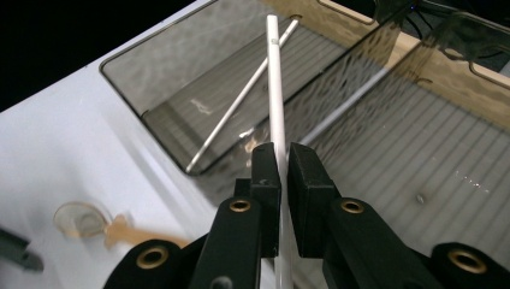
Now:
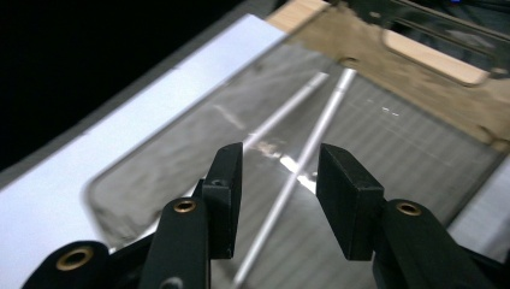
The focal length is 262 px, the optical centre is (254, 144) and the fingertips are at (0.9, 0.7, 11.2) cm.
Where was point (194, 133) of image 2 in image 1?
[176, 46]
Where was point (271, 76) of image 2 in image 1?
[234, 15]
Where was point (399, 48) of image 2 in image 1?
[326, 1]
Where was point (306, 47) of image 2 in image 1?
[261, 1]
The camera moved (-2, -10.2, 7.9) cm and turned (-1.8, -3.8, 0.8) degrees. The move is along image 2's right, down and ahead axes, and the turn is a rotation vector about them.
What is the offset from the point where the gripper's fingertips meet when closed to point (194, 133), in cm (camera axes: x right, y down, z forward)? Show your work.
Match in image 1: (176, 46)
Lens distortion: small
Without the rotation = (176, 46) rotated by (1.8, 3.8, -0.8) degrees = (192, 39)
Disparity in y = 39 - 133 = -94 px
Pixels from centre = 39 - 144 = -105 px
Depth = (focal length · move down - pixels from centre · move ahead) / disparity = (262 · (-10.2) - (-105) · 7.9) / (-94) = (-2672.4 - (-829.5)) / (-94) = -1842.9 / (-94) = 19.6 cm
Right of the camera = (x - centre x) · depth / focal length = (194 - 254) · 19.6 / 262 = -4.5 cm
Down from the camera = (y - centre y) · depth / focal length = (133 - 144) · 19.6 / 262 = -0.8 cm
From the fingertips = (right, down, depth) - fingertips = (-4.5, -0.8, 19.6) - (0.9, 0.7, 11.2) = (-5.4, -1.5, 8.4) cm
Would closing now pinch that exact spot? no
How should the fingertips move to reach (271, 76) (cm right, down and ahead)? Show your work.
Match in image 1: (234, 15)
Lens distortion: small
Without the rotation = (234, 15) rotated by (1.8, 3.8, -0.8) degrees = (249, 5)
Disparity in y = 5 - 76 = -71 px
Pixels from centre = 5 - 144 = -139 px
Depth = (focal length · move down - pixels from centre · move ahead) / disparity = (262 · (-10.2) - (-139) · 7.9) / (-71) = (-2672.4 - (-1098.1)) / (-71) = -1574.3 / (-71) = 22.2 cm
Right of the camera = (x - centre x) · depth / focal length = (271 - 254) · 22.2 / 262 = 1.4 cm
Down from the camera = (y - centre y) · depth / focal length = (76 - 144) · 22.2 / 262 = -5.8 cm
From the fingertips = (right, down, depth) - fingertips = (1.4, -5.8, 22.2) - (0.9, 0.7, 11.2) = (0.5, -6.5, 11.0) cm
Would closing now pinch that exact spot? no
